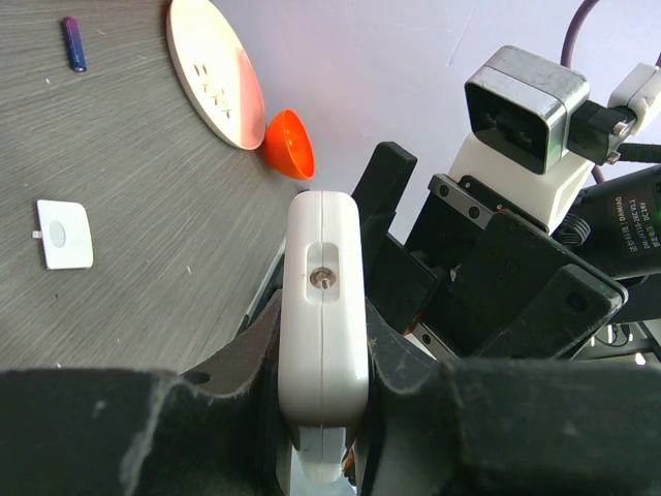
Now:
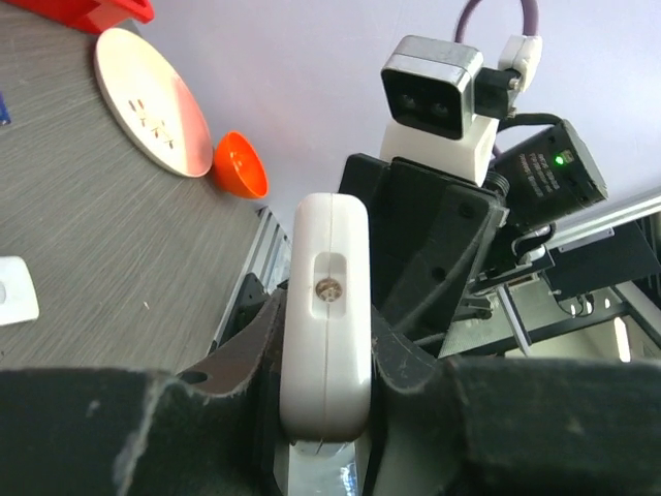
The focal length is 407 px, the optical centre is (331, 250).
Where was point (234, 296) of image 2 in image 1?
[269, 274]
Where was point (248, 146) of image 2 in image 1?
[301, 125]
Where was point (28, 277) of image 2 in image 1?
[86, 225]
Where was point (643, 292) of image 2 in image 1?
out of view
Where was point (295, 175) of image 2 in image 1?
[343, 161]
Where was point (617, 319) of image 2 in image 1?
[638, 354]
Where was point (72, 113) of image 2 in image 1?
[142, 69]
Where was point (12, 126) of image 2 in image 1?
[87, 74]
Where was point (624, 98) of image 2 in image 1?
out of view
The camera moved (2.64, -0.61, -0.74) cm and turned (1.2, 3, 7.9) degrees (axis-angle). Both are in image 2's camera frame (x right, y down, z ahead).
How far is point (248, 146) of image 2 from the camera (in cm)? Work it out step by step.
Match in image 1: (301, 125)
Lens distortion: small
Corrected for the turn = (301, 125) rotated by (-1.2, -3, -7.9) degrees = (263, 140)
Parallax in x = 263 - 248 = 15 px
Pixels from centre = 263 - 331 = -68 px
Depth = (focal length * move right - pixels from centre * move ahead) / parallax = (407 * 2.64 - (-68) * (-0.74)) / 15 = (1074.48 - 50.32) / 15 = 1024.16 / 15 = 68.3 cm
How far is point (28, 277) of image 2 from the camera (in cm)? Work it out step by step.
Match in image 1: (86, 225)
Lens distortion: small
Corrected for the turn = (86, 225) rotated by (-1.2, -3, -7.9) degrees = (56, 269)
Parallax in x = 56 - 28 = 28 px
Pixels from centre = 56 - 331 = -275 px
Depth = (focal length * move right - pixels from centre * move ahead) / parallax = (407 * 2.64 - (-275) * (-0.74)) / 28 = (1074.48 - 203.5) / 28 = 870.98 / 28 = 31.1 cm
